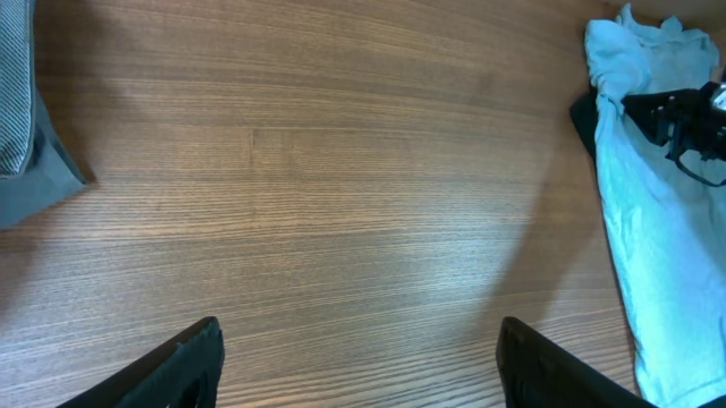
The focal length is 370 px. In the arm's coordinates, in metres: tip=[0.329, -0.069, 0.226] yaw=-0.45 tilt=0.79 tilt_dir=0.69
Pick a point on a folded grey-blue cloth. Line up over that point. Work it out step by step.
Folded grey-blue cloth: pixel (23, 135)
Where the gripper would land: (252, 307)
Gap right in the image ≈ -0.157 m
Gap up in the image ≈ 0.109 m
Image right, in the arm's axes = (cos(yaw), sin(yaw)) = (cos(-0.45), sin(-0.45)) = (0.900, -0.435)
Image up, in the arm's axes = (-sin(yaw), cos(yaw)) = (0.435, 0.900)
Move = gap right × image right + gap up × image up = -0.157 × (0.900, -0.435) + 0.109 × (0.435, 0.900) = (-0.094, 0.166) m
New position = tip + move = (0.329, -0.069) + (-0.094, 0.166) = (0.235, 0.097) m
Distance to move = √((-0.094)² + 0.166²) = 0.191 m
Lined up before moving (within 0.02 m)? 0.191 ≥ 0.02, so no
